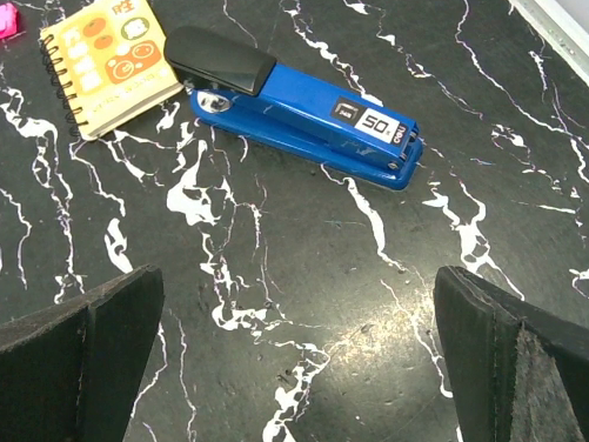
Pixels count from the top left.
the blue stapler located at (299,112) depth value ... 0.239 meters
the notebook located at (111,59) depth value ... 0.327 meters
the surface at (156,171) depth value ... 0.302 meters
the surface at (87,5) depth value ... 0.367 meters
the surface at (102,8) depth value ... 0.346 meters
